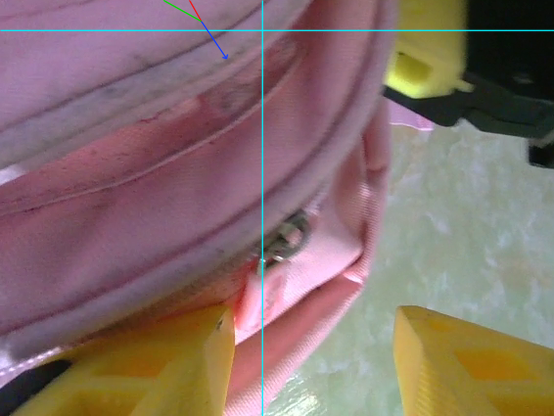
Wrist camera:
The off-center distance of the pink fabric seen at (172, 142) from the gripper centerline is 0.03 meters left.
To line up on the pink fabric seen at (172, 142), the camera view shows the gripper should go up.
